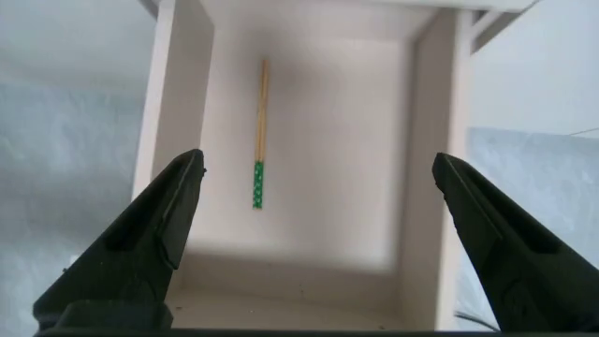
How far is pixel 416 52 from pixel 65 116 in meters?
0.928

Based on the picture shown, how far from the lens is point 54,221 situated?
856 mm

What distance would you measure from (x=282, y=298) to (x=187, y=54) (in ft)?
1.189

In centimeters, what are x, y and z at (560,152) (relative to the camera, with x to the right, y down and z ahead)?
(69.0, -4.0, 79.7)

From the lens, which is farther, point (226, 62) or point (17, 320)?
point (17, 320)

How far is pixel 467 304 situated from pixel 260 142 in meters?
0.734

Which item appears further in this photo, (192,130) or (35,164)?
(35,164)

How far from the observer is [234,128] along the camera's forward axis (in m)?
0.469

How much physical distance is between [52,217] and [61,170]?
0.439 ft

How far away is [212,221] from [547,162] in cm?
85.9

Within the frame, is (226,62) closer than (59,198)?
Yes

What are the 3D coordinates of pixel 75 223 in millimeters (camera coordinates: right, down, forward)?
(-622, 156, 852)

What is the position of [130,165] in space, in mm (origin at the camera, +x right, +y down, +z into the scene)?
(-459, -6, 841)

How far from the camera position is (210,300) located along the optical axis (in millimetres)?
424

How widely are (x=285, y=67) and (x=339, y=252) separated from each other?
0.940 ft

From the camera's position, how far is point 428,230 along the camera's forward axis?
36.3cm

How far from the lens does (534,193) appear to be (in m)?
0.796

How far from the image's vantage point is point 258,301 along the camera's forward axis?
0.439 m

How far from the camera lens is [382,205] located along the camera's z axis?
46.0 centimetres

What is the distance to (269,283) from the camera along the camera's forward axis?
1.499ft

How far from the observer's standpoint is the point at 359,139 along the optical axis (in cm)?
46.7
